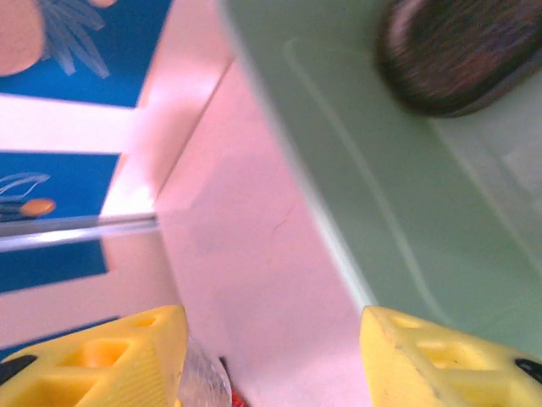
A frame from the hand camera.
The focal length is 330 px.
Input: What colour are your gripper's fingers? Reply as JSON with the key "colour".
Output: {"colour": "yellow"}
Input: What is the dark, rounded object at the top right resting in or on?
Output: It is in or on the pale green container-like object.
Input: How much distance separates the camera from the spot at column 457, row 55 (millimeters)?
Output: around 291 millimeters
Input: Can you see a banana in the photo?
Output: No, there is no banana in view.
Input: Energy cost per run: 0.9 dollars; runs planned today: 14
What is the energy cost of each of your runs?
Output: Each run costs 0.9 dollars in energy.
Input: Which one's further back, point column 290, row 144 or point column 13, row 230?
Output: point column 13, row 230
